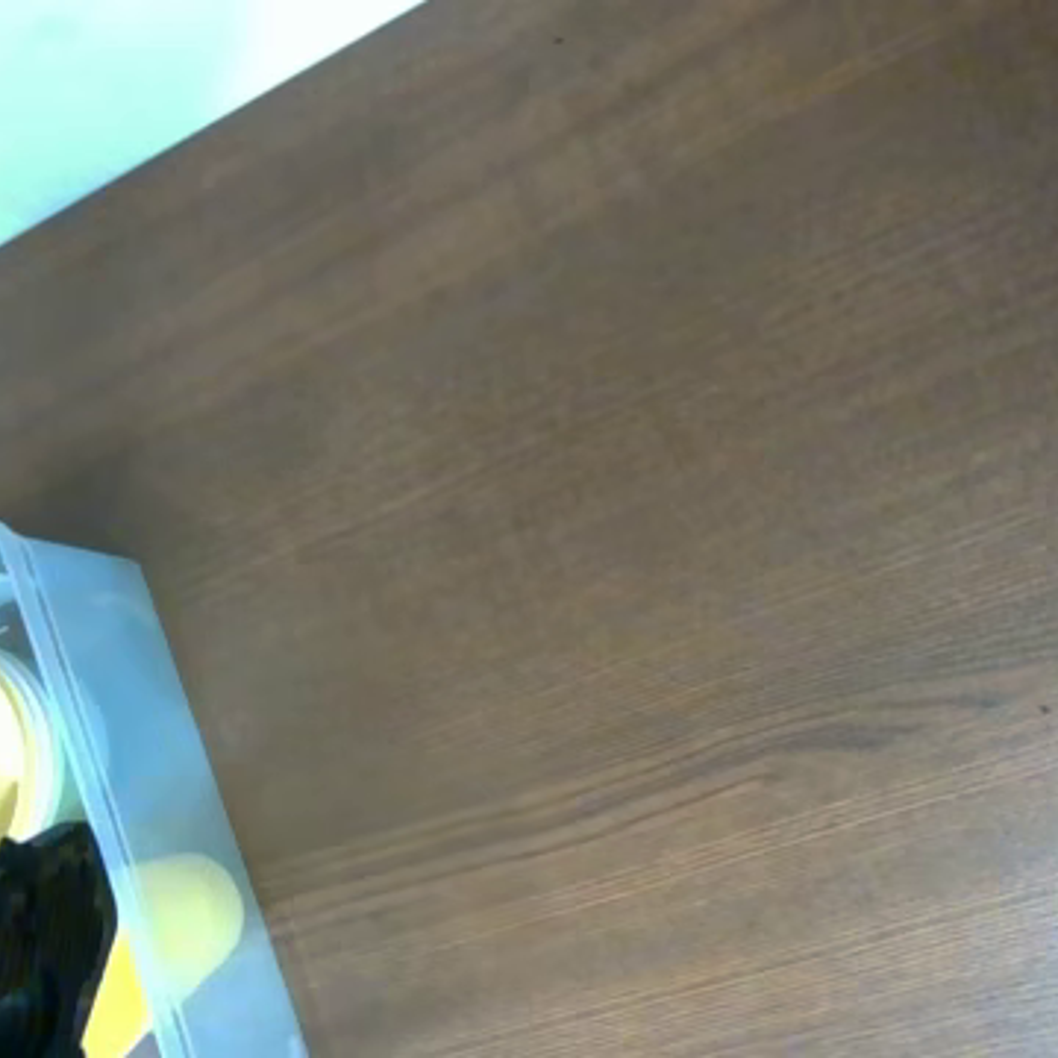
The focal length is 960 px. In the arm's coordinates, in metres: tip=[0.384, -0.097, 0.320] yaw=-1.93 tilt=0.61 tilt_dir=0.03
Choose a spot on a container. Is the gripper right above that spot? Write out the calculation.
Container: at (24, 598)
Spot straight below the gripper: (767, 700)
Gap right in the image ≈ -0.306 m
Gap up in the image ≈ 0.042 m
Image right, in the arm's axes = (cos(yaw), sin(yaw)) = (cos(-1.93), sin(-1.93)) = (-0.352, -0.936)
Image up, in the arm's axes = (-sin(yaw), cos(yaw)) = (0.936, -0.352)
Move = gap right × image right + gap up × image up = -0.306 × (-0.352, -0.936) + 0.042 × (0.936, -0.352) = (0.147, 0.272) m
Goal = tip + move = (0.384, -0.097) + (0.147, 0.272) = (0.531, 0.175) m
Length of the move = √(0.147² + 0.272²) = 0.309 m
Lined up (within 0.02 m)? 0.309 ≥ 0.02, so no
